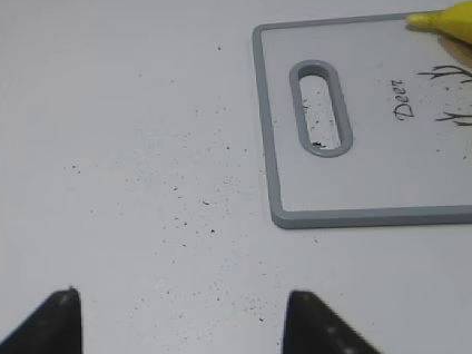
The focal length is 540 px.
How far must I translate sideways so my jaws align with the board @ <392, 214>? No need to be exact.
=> 15 cm right
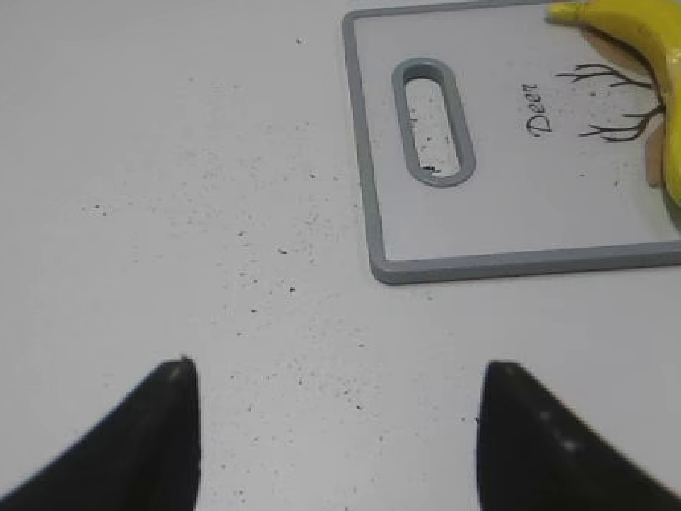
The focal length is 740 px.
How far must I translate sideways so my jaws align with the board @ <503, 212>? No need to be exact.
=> 9 cm right
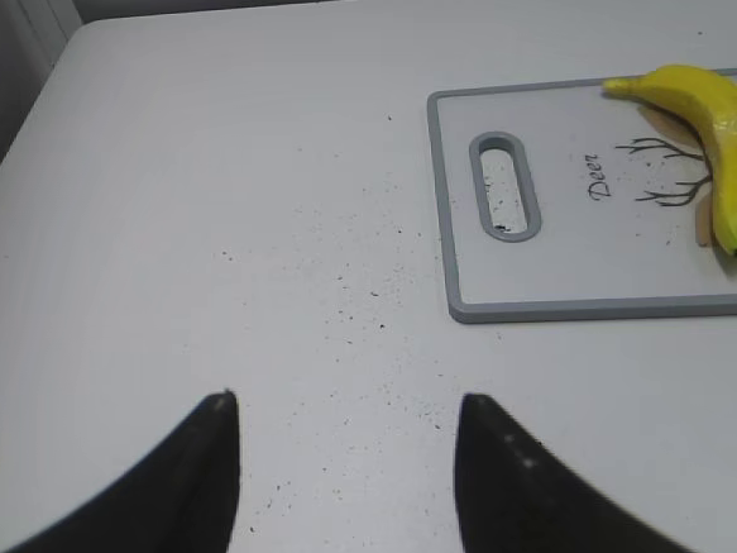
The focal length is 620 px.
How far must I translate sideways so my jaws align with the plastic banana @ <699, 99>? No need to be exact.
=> 25 cm right
